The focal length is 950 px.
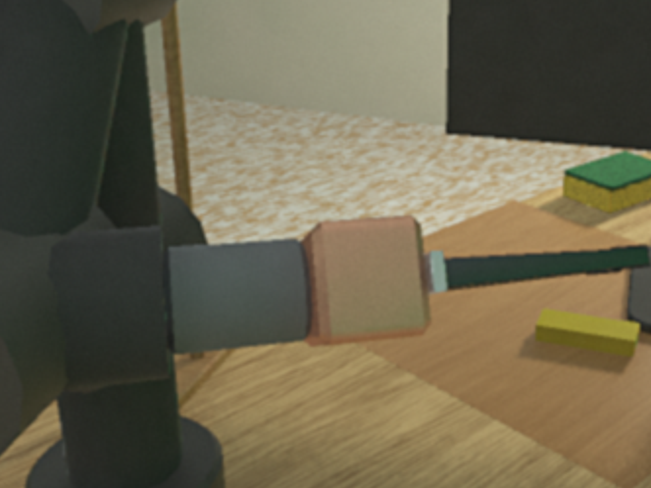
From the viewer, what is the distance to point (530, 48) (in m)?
0.791

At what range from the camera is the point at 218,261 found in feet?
1.363

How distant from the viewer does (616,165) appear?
1.064 m

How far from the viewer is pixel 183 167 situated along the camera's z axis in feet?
2.253

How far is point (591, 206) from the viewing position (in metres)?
1.038

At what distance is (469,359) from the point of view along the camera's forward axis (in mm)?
753

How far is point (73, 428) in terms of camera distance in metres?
0.559

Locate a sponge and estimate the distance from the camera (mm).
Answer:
(616, 181), 1017 mm
